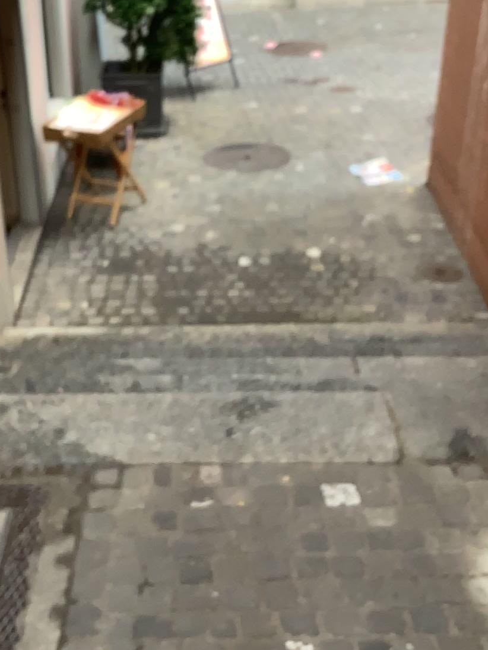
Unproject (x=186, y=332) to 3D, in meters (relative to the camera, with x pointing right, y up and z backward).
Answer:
(-0.28, -0.04, -4.77)

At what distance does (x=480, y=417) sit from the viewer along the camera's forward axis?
331cm

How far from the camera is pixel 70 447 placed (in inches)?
123

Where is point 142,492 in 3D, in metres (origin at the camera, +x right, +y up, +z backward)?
(-0.31, -0.50, -2.93)

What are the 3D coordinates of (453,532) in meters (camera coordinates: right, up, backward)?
(0.59, -0.58, -2.79)

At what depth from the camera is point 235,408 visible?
132 inches

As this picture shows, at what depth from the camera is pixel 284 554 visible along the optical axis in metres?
2.71

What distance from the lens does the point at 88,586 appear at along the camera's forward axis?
2.59 meters

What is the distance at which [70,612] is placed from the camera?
2.52 metres

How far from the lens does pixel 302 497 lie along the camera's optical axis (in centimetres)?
292

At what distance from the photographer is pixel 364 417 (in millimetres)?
3292

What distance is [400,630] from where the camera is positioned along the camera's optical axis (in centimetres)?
248
